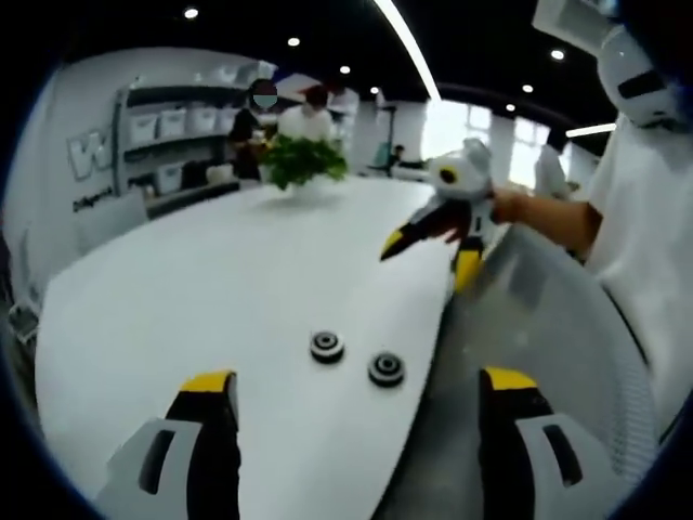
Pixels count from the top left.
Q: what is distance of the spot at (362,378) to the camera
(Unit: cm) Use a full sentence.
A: In this image, the depth of the spot at (362,378) is roughly 25 cm.
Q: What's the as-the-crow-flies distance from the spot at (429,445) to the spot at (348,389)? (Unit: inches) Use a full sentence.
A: The actual distance between the spot at (429,445) and the spot at (348,389) is close to 4 in.
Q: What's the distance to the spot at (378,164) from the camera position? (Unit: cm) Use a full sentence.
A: In this image, the depth of the spot at (378,164) is roughly 201 cm.
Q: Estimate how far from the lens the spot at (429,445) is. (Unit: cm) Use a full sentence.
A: Looking through the camera, the spot at (429,445) is about 17 cm away.
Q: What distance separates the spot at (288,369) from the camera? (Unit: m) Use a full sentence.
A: From the lens, the spot at (288,369) is about 0.25 m away.
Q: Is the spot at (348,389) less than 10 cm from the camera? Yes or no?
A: no
